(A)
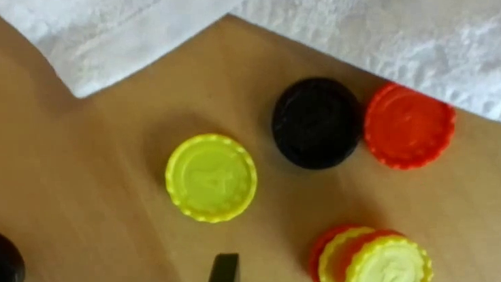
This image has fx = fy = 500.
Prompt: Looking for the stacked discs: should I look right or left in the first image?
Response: Right.

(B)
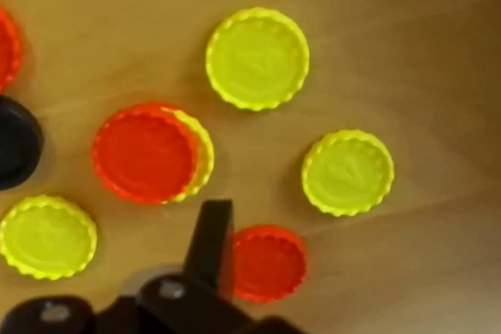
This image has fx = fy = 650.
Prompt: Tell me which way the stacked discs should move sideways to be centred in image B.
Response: Right.

